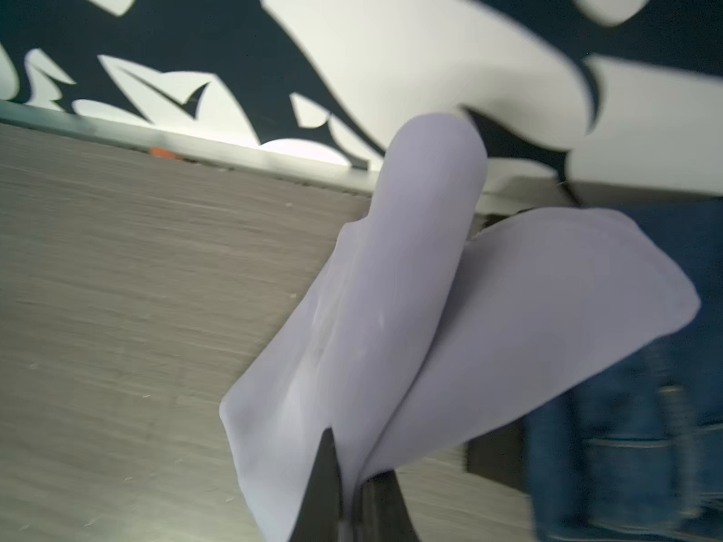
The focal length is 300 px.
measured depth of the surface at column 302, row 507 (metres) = 0.065
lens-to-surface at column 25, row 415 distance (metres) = 0.272
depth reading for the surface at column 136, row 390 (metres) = 0.272
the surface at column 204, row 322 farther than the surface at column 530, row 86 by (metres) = 0.088
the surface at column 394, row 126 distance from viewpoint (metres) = 0.255
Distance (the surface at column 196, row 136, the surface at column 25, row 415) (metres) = 0.295
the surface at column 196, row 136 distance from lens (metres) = 0.333
